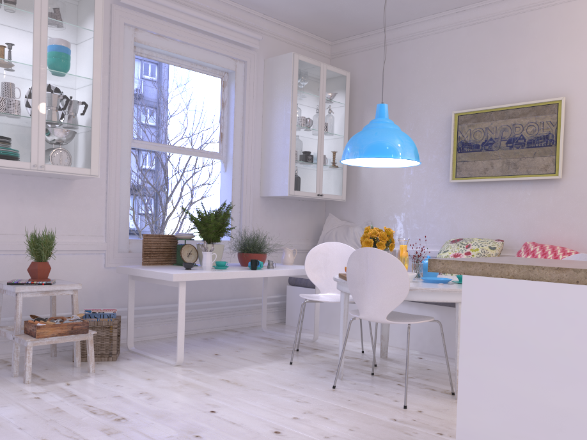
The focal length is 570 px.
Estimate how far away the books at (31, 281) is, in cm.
352.5
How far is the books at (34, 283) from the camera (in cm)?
352.5
